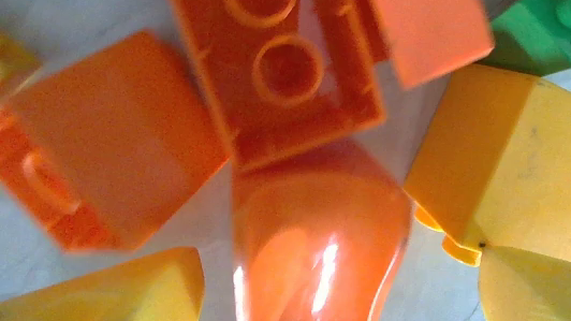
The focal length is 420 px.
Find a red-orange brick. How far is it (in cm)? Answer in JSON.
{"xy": [317, 264], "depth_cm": 7.6}
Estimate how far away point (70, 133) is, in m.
0.067
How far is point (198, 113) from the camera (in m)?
0.085
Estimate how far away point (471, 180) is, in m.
0.094
